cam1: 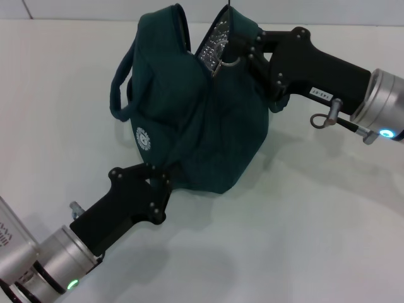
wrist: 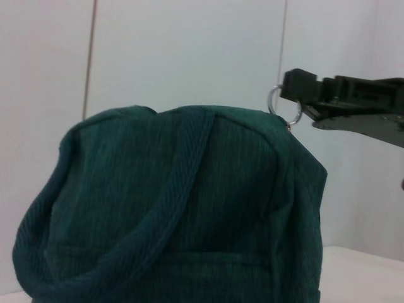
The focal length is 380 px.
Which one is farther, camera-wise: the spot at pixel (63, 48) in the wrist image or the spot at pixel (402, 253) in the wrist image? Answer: The spot at pixel (402, 253) in the wrist image
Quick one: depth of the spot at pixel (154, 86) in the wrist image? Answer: Roughly 54.9 centimeters
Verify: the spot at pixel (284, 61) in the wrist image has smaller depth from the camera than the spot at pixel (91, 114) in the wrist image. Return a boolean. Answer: False
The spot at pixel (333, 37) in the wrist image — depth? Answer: Roughly 79.9 centimeters
